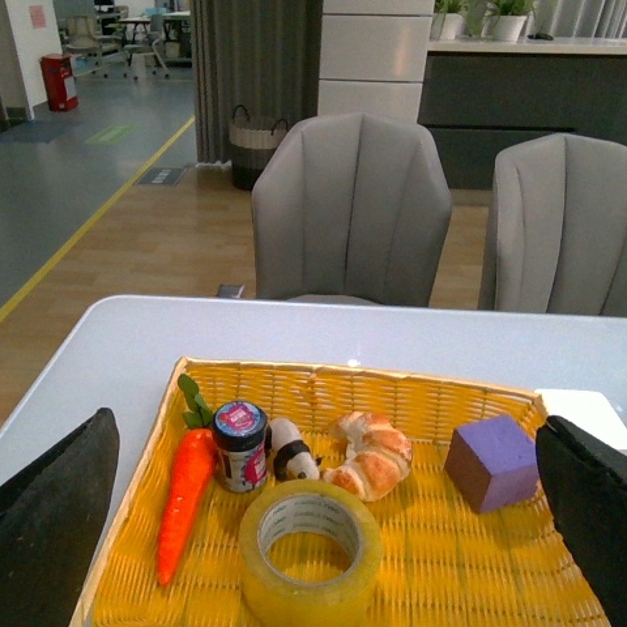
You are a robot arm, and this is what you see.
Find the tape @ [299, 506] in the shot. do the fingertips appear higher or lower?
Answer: The fingertips are higher in the shot.
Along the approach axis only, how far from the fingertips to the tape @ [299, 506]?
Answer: 22.4 cm from the fingertips.
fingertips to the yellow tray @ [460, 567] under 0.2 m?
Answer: no
